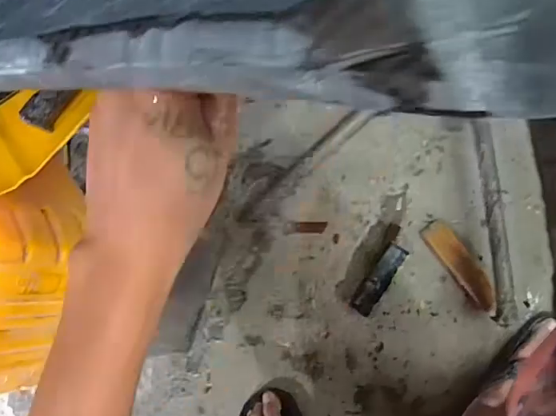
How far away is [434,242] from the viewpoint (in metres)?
0.711

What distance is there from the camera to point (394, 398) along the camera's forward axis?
2.251 ft

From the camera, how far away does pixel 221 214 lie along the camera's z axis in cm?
83.7

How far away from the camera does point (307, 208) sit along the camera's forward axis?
79.4 centimetres

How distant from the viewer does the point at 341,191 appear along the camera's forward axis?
2.556 feet

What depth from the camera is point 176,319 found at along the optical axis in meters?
0.831

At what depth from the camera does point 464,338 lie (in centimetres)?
68.1

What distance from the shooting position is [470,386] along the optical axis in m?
0.663

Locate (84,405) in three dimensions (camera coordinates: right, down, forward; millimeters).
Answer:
(-97, 93, 214)

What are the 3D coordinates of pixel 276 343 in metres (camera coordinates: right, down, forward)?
(-0.004, 0.217, 0.766)

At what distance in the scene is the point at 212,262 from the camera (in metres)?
0.825

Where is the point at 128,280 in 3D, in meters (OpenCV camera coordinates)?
(-0.070, 0.032, 0.221)
